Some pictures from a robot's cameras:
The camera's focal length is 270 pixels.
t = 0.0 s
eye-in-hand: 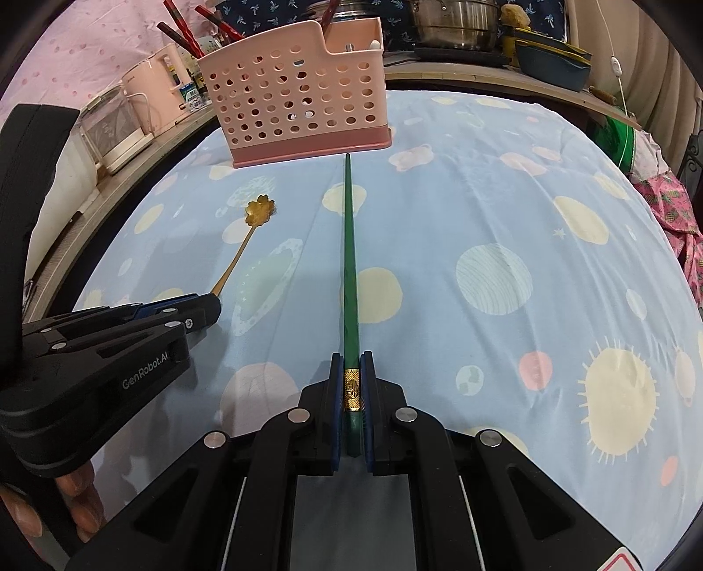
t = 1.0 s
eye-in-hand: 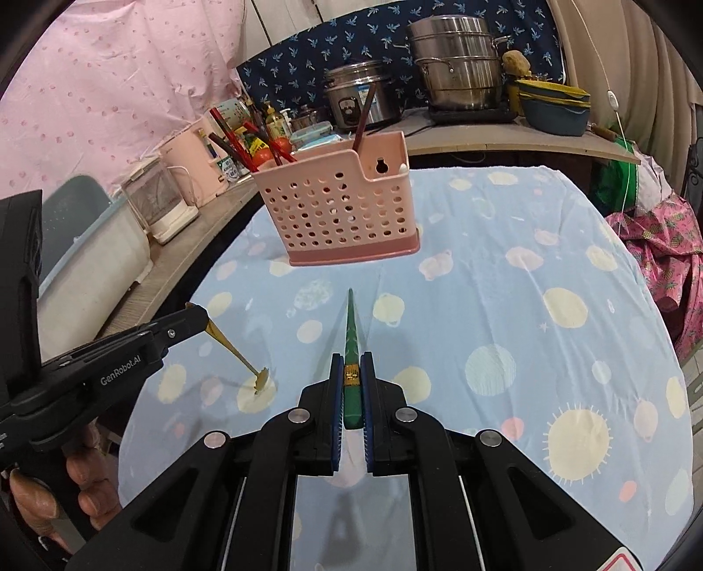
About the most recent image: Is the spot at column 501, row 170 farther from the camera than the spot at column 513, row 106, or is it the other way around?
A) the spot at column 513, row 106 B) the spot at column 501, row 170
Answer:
A) the spot at column 513, row 106
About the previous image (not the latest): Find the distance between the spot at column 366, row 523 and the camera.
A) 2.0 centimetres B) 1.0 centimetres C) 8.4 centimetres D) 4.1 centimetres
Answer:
C) 8.4 centimetres
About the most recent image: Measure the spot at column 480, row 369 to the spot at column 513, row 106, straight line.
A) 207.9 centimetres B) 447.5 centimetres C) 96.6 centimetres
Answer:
C) 96.6 centimetres
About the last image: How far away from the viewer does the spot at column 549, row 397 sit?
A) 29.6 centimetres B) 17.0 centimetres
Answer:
B) 17.0 centimetres
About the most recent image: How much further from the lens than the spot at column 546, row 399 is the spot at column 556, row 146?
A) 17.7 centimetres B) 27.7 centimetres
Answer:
B) 27.7 centimetres
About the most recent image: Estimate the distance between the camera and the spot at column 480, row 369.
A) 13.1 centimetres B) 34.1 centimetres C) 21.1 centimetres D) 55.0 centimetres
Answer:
C) 21.1 centimetres
